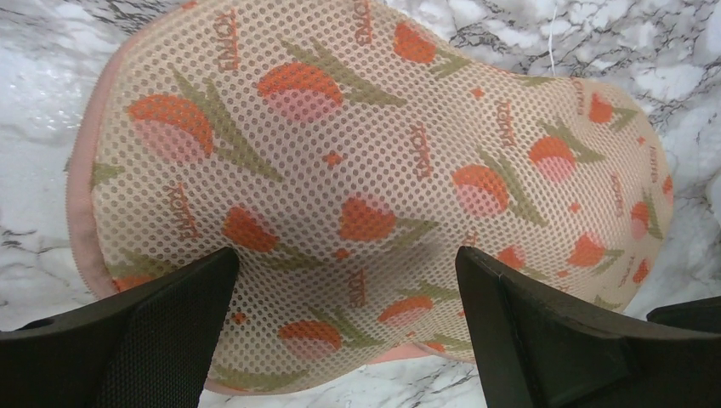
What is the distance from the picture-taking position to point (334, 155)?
14.2 cm

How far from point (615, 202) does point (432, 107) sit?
11.7cm

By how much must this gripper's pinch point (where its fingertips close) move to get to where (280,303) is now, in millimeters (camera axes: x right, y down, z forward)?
(-27, 21, 3)

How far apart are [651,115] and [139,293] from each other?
34.0 centimetres

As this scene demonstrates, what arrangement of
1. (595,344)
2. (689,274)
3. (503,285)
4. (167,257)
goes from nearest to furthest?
(595,344)
(503,285)
(167,257)
(689,274)

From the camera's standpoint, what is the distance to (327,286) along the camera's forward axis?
0.506 feet

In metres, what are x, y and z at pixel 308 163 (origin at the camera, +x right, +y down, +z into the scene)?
(-0.021, -0.017, 0.140)

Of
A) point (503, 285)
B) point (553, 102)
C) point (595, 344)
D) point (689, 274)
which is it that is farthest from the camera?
point (689, 274)

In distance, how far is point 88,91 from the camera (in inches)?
5.80

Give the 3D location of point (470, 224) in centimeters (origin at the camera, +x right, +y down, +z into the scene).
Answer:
(4.7, 0.7, 16.3)

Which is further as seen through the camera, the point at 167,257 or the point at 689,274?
the point at 689,274

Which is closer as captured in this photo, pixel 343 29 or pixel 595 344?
pixel 595 344

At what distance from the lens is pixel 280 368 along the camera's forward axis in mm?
158

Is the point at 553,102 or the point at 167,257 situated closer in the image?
the point at 167,257

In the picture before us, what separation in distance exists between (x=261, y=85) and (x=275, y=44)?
1.7 cm

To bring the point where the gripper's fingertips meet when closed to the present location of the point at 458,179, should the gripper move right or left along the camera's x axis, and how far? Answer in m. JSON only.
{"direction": "right", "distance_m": 0.048}

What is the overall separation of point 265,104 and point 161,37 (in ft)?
0.14

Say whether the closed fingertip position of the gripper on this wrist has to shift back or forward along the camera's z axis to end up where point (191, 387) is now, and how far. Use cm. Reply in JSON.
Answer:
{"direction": "back", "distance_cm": 4.1}

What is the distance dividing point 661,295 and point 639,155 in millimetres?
201

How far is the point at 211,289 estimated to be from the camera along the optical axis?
0.12m

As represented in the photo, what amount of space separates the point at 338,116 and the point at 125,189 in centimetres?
8.1

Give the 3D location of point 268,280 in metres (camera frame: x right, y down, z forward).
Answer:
(-0.039, 0.029, 0.148)

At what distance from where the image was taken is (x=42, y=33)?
0.454 ft

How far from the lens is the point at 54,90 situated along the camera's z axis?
0.14m

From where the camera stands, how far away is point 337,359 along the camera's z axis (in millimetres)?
168

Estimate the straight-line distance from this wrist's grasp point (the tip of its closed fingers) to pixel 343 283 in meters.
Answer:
0.01

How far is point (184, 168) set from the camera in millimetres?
132
